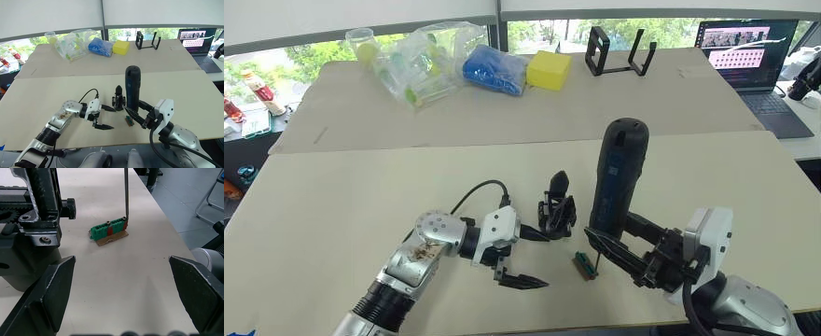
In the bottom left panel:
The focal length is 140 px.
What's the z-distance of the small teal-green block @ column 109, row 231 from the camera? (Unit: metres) Around 0.158 metres.
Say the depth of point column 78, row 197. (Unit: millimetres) Around 220 millimetres.
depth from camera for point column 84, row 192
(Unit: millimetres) Around 231 millimetres.
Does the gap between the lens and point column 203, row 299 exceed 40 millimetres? Yes.
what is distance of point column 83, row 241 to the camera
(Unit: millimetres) Around 158 millimetres.
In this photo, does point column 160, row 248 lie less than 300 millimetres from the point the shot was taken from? Yes.
